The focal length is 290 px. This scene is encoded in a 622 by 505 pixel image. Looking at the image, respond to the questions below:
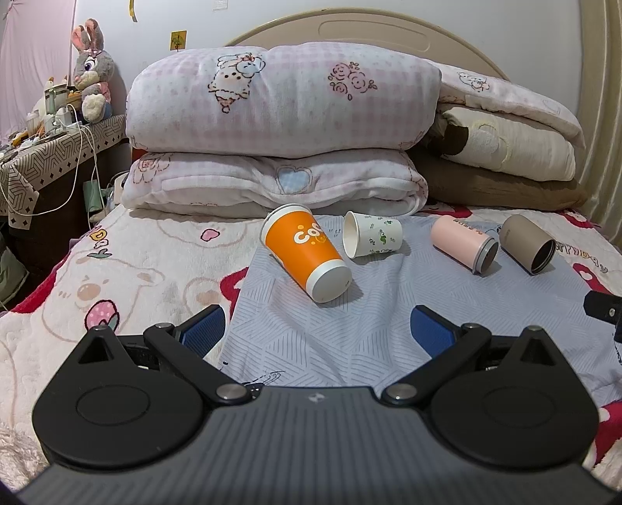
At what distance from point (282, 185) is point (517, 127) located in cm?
61.6

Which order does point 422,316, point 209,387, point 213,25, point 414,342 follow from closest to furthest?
point 209,387 → point 422,316 → point 414,342 → point 213,25

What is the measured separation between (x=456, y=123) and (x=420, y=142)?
0.444 feet

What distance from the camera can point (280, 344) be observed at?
296mm

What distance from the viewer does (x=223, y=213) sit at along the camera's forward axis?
562 millimetres

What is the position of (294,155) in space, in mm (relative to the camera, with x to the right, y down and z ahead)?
(-38, -162, 532)

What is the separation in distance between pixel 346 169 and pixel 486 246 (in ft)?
0.927

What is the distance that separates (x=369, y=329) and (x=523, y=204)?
0.652 metres

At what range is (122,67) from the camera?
35.86 inches

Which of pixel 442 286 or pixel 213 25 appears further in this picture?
pixel 213 25

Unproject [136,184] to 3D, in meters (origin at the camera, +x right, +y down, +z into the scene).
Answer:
(-0.352, -0.112, 0.489)

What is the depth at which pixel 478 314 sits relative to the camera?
338 mm

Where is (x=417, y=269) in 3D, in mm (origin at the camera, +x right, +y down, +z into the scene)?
(157, 43, 423)

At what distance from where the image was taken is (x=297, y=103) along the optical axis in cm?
45.6

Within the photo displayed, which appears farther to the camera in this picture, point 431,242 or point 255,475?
point 431,242

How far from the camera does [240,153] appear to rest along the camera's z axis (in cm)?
51.0

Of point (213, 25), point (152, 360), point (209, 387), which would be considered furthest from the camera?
point (213, 25)

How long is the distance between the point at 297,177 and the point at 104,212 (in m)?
0.917

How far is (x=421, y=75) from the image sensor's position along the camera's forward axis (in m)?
0.451

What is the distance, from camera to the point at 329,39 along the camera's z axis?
82.5cm

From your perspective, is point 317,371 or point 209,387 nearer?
point 209,387

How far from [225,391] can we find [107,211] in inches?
47.44

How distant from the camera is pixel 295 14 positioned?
775 mm
